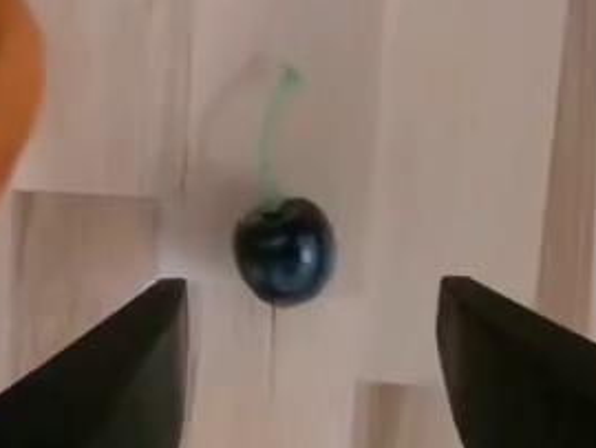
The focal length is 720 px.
[INFO] the dark cherry physical width: 0.9 inches
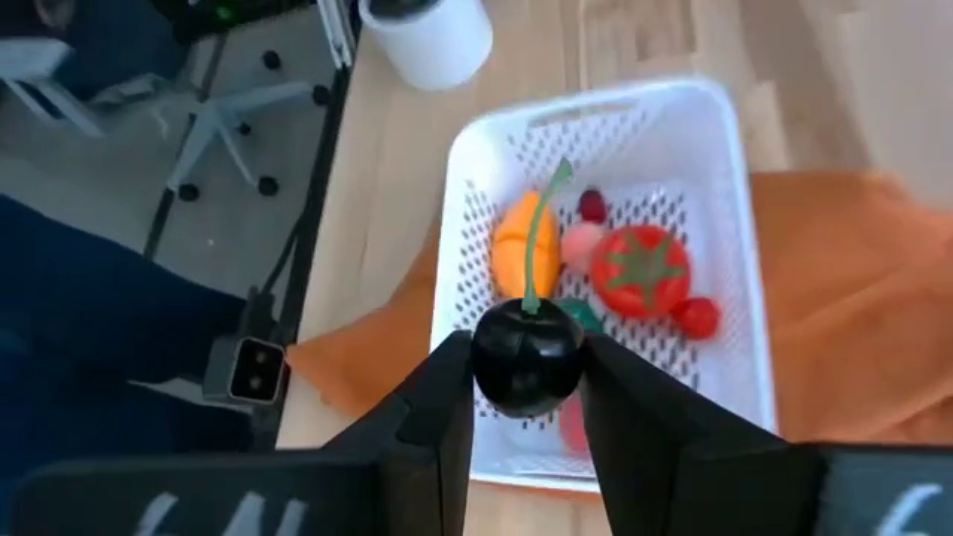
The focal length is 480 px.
[INFO] the red tomato at column 641, row 268 physical width: 2.0 inches
